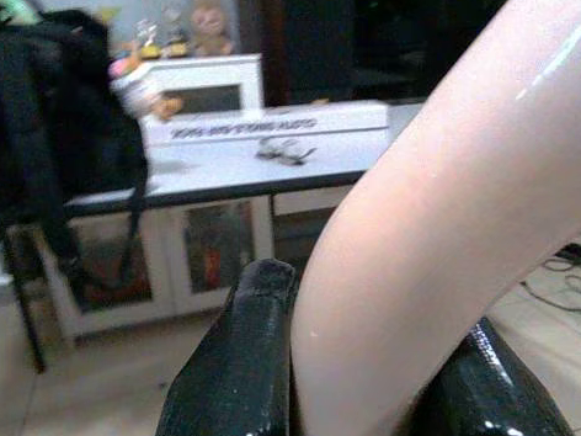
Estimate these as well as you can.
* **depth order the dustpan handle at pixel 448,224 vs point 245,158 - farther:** point 245,158
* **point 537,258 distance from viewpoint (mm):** 61
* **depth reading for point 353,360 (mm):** 60
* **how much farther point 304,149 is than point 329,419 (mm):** 871
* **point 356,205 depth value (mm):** 63
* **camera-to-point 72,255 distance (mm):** 683
